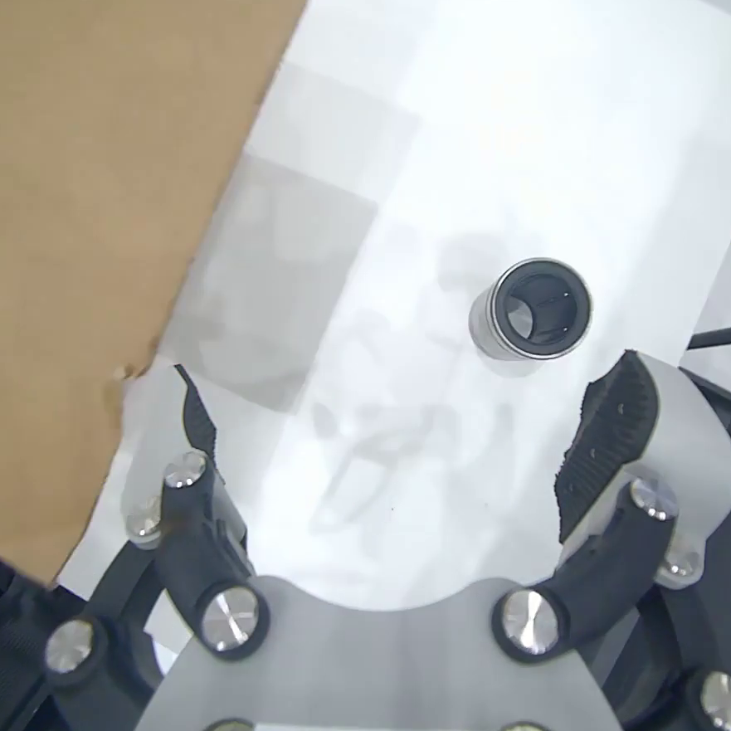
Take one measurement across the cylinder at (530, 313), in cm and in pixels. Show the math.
Physical size ≈ 5.0 cm
Opposite edges: (529, 259), (531, 359)
Size in pixels = √((531 - 529)² + (359 - 259)²) = 100 px
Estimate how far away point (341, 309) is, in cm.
26.8
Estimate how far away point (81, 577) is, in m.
0.271
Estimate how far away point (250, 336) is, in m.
0.270
